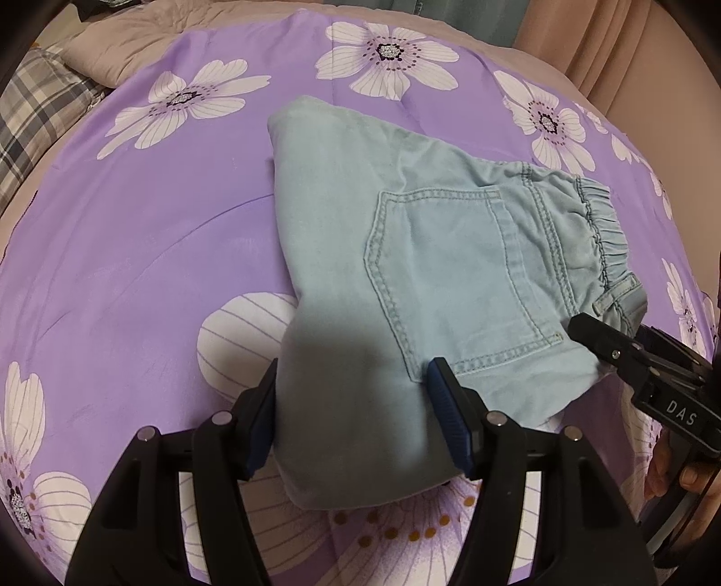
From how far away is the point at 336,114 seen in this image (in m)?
0.137

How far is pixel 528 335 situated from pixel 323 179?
5.31 inches

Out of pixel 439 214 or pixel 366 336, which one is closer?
pixel 366 336

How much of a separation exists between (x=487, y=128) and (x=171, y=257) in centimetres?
36.4

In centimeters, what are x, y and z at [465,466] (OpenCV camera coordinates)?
(3.0, 4.9, 6.5)

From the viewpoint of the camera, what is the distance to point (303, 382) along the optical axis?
9.3 centimetres

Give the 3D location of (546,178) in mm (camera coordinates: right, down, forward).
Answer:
(132, -84, 153)

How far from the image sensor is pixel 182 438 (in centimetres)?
6.4

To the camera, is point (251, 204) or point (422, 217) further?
point (251, 204)

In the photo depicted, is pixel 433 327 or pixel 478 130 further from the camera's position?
pixel 478 130

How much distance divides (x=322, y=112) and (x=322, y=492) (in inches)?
7.30

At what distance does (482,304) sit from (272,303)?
0.112 metres

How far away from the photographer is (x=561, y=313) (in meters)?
0.140

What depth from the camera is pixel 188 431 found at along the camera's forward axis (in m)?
0.067

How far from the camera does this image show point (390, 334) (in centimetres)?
11.0

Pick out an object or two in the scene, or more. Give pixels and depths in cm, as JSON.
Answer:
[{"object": "purple flowered bedspread", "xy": [135, 252], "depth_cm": 13.9}, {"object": "folded light-blue denim pants", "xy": [406, 279], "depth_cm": 12.8}]

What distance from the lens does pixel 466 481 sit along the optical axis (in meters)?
0.107

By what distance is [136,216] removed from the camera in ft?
0.497
